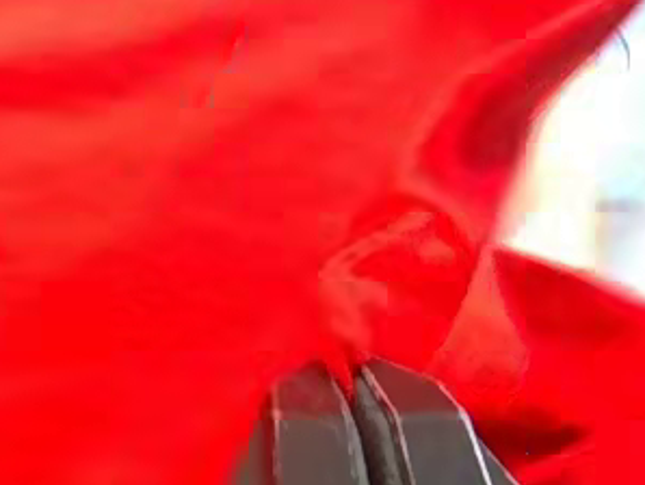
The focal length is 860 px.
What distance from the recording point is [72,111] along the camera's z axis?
0.17 metres

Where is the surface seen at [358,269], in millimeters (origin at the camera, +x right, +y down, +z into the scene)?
(4, 4, 108)

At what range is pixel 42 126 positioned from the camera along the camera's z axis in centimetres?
16.3

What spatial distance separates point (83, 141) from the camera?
0.532 ft

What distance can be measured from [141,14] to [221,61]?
0.067ft

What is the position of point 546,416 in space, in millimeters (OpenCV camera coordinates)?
(31, 24, 120)

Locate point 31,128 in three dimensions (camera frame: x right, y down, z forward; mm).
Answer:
(-56, -22, 162)

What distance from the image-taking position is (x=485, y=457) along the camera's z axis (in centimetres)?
7.3

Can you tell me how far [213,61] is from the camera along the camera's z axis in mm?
180

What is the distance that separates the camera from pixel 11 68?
0.554 feet

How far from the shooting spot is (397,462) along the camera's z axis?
0.07 m

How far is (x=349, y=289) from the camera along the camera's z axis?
105 mm

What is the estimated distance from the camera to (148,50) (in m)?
0.18
